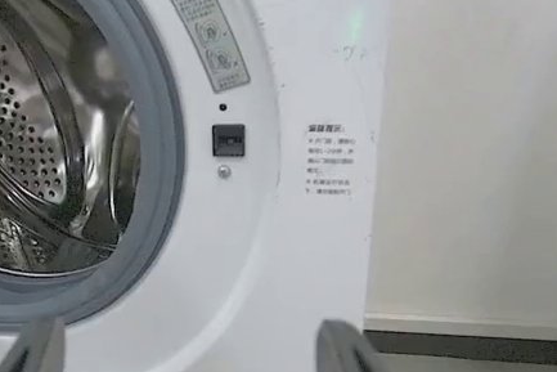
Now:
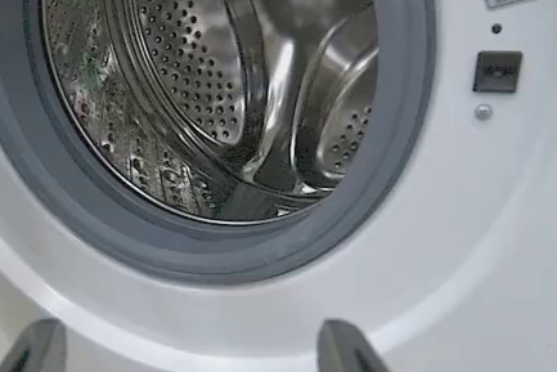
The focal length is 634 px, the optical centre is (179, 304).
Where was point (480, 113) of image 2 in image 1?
[222, 173]
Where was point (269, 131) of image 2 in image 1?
[90, 190]
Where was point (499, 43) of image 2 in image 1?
[227, 118]
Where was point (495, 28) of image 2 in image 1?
[222, 107]
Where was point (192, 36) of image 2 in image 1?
[11, 106]
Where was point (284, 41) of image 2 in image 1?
[94, 111]
